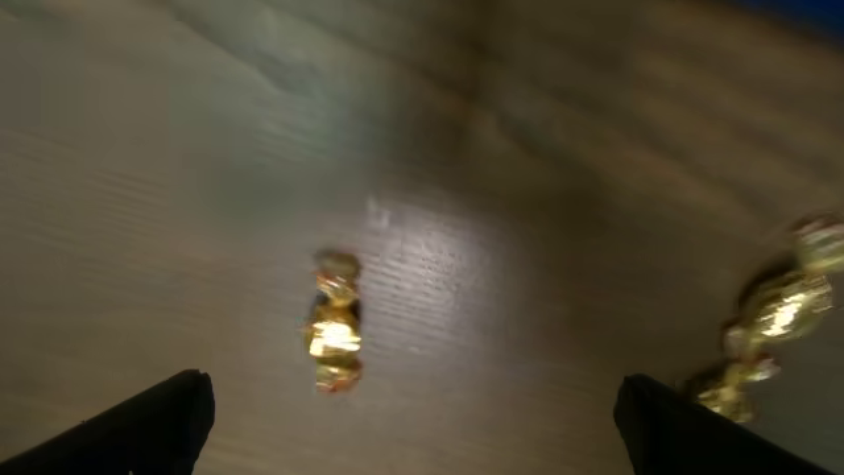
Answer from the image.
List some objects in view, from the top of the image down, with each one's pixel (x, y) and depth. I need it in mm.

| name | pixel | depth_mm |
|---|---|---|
| gold wrapped candy | [791, 300] | 163 |
| gold wrapped candy | [332, 330] | 170 |

